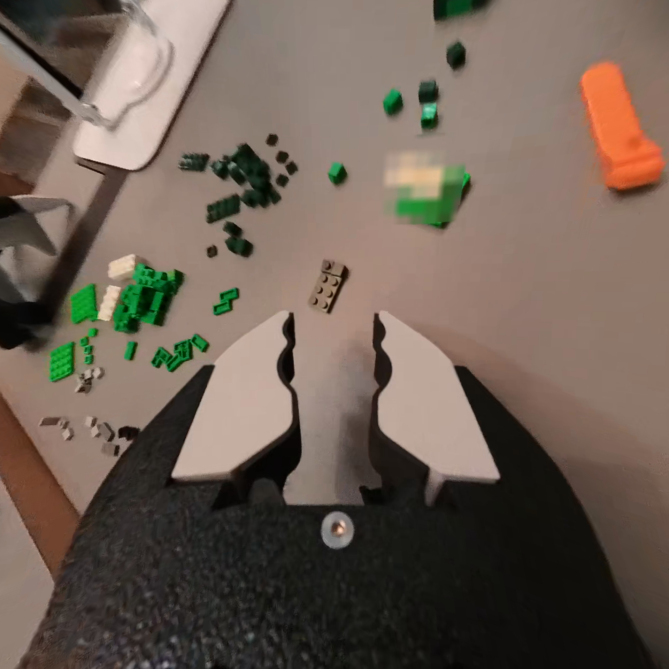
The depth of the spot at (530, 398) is 5 inches.
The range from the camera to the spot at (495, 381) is 6 inches.
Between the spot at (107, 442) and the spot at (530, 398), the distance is 12 inches.
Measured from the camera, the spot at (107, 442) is 9 inches away.
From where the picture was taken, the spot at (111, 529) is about 2 inches away.
